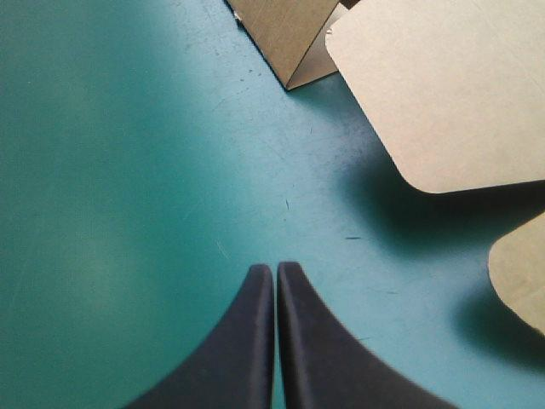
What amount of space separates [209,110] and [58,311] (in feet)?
0.620

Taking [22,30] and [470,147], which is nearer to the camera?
[470,147]

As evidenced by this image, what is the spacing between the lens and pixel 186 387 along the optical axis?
0.064 m

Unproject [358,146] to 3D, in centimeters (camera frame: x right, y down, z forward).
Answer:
(6.7, -2.7, 31.5)

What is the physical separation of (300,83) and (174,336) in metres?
0.224

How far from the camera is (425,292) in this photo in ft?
0.813

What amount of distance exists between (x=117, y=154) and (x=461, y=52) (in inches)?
10.27

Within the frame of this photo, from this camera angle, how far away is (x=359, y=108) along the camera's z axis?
338 mm

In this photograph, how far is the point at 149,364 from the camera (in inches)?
9.73

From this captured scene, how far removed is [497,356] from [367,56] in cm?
18.3

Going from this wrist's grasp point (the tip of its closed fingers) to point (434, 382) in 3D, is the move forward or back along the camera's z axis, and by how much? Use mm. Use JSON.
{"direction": "forward", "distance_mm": 101}

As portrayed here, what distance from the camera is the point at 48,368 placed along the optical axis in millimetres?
255

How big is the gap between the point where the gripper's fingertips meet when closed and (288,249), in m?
0.157

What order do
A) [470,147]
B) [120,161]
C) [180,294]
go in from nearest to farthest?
[470,147]
[180,294]
[120,161]

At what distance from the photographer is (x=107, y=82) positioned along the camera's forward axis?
15.80 inches

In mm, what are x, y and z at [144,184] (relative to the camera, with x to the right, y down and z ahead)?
(-96, 1, 324)

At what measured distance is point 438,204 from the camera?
0.280m

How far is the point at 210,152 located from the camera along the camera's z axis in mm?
333

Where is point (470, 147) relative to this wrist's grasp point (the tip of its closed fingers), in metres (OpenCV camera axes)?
(0.102, -0.050, 0.098)

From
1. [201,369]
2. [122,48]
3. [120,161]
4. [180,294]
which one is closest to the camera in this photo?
[201,369]

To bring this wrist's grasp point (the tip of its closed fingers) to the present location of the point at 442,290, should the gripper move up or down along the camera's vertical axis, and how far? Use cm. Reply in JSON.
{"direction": "down", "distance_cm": 3.1}

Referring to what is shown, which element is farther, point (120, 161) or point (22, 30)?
point (22, 30)

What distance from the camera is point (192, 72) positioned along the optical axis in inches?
15.44

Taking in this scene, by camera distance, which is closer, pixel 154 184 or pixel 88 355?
pixel 88 355

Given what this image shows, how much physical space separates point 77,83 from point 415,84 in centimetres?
31.6

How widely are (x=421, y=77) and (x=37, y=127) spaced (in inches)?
12.80

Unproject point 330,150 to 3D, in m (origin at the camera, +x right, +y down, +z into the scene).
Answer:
(0.047, -0.025, 0.318)
